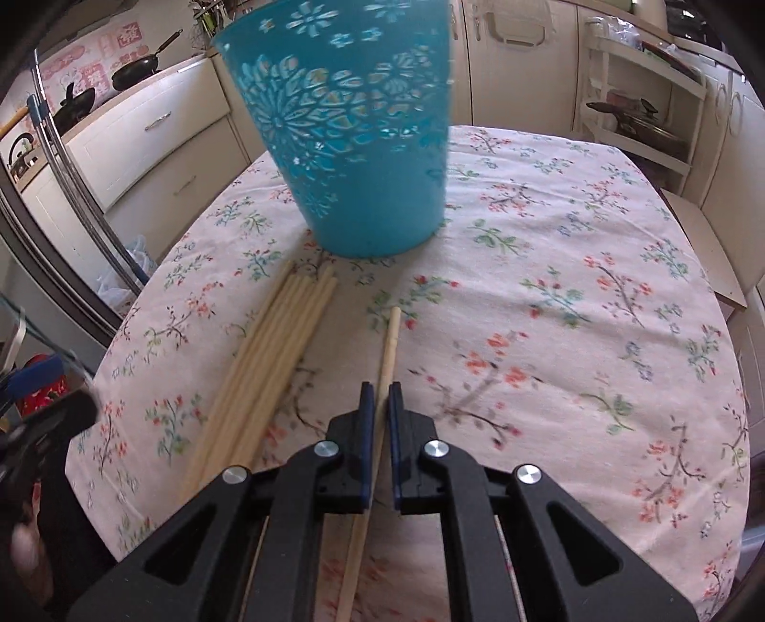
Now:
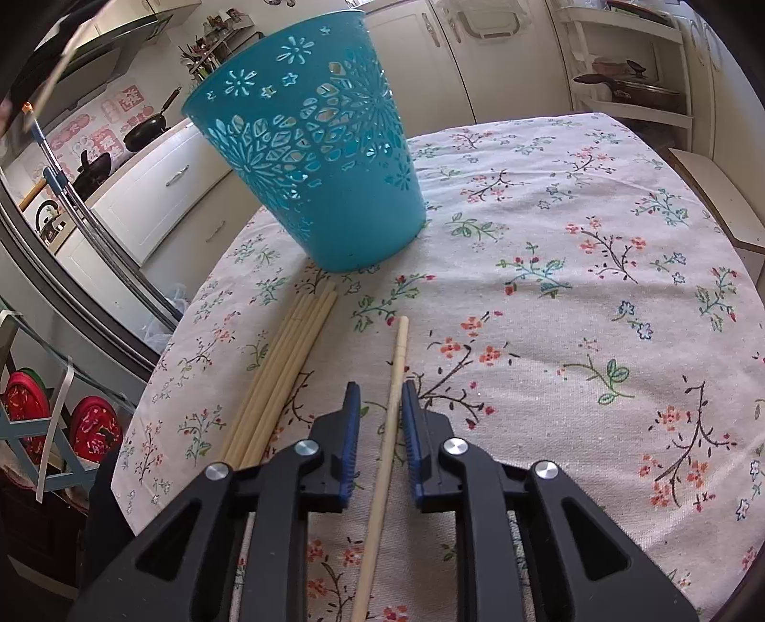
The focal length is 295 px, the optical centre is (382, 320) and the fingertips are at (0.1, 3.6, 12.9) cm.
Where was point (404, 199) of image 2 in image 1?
[435, 195]
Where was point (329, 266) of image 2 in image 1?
[339, 250]
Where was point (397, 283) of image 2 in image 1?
[416, 283]
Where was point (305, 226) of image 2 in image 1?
[326, 202]
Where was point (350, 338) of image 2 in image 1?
[363, 337]
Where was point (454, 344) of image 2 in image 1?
[480, 360]
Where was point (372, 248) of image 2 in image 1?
[394, 240]
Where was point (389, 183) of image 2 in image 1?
[429, 176]
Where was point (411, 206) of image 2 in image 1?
[437, 203]
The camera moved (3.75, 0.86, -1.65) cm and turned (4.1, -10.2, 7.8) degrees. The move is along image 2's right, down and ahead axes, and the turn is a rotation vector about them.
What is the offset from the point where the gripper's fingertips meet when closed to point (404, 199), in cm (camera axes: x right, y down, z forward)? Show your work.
Match in image 1: (435, 195)
Lens distortion: small
Corrected for the turn = (435, 195) rotated by (-4.1, 10.2, -7.8) degrees = (472, 205)
Disparity in x = 472 − 404 = 68 px
Pixels from centre = 472 − 382 = 90 px
Depth = (focal length × move right − pixels from centre × move ahead) / disparity = (295 × 3.75 − 90 × (-1.65)) / 68 = (1106.25 − (-148.5)) / 68 = 1254.75 / 68 = 18.5 cm
Right of the camera ≈ 1.5 cm
Down from the camera ≈ -8.1 cm
Offset = (right, down, depth) − fingertips = (1.5, -8.1, 18.5) − (0.1, 3.6, 12.9) = (1.4, -11.7, 5.6) cm
Is that point where the fingertips would close? no
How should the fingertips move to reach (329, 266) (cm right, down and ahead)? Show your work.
Match in image 1: (339, 250)
Lens distortion: small
Corrected for the turn = (339, 250) rotated by (-4.1, 10.2, -7.8) degrees = (384, 275)
Disparity in x = 384 − 329 = 55 px
Pixels from centre = 384 − 382 = 2 px
Depth = (focal length × move right − pixels from centre × move ahead) / disparity = (295 × 3.75 − 2 × (-1.65)) / 55 = (1106.25 − (-3.3)) / 55 = 1109.55 / 55 = 20.2 cm
Right of the camera = (x − centre x) × depth / focal length = (329 − 382) × 20.2 / 295 = -3.6 cm
Down from the camera = (y − centre y) × depth / focal length = (266 − 320) × 20.2 / 295 = -3.7 cm
Offset = (right, down, depth) − fingertips = (-3.6, -3.7, 20.2) − (0.1, 3.6, 12.9) = (-3.7, -7.3, 7.3) cm
Is that point where the fingertips would close? no
